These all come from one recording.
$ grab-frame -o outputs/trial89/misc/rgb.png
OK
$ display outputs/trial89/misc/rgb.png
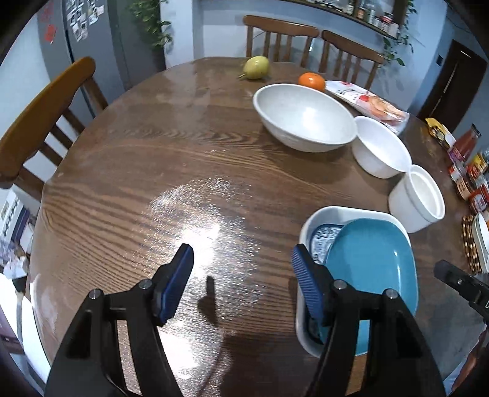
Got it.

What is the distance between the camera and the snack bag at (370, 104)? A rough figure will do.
roughly 0.30 m
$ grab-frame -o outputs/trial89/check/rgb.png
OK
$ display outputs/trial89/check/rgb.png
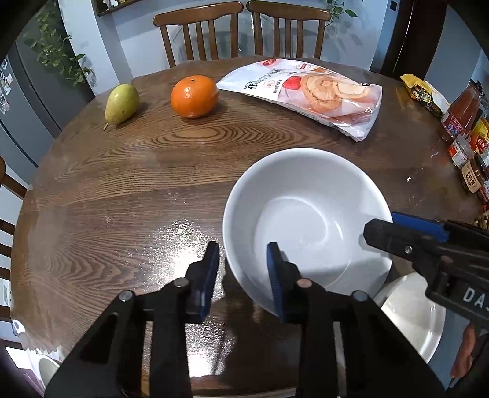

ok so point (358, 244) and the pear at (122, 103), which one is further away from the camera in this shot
the pear at (122, 103)
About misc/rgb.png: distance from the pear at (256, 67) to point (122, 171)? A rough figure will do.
roughly 0.34 m
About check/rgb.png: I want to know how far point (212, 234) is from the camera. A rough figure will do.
roughly 0.15 m
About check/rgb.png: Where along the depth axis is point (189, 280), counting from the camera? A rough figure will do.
roughly 0.08 m
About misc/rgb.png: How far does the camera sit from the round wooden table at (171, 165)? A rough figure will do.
roughly 0.22 m
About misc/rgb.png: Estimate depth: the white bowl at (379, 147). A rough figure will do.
roughly 0.26 m
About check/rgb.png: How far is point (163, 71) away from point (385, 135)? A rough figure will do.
roughly 0.46 m
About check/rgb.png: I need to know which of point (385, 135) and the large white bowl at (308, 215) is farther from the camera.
point (385, 135)
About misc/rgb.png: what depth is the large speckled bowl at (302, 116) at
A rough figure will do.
roughly 0.26 m
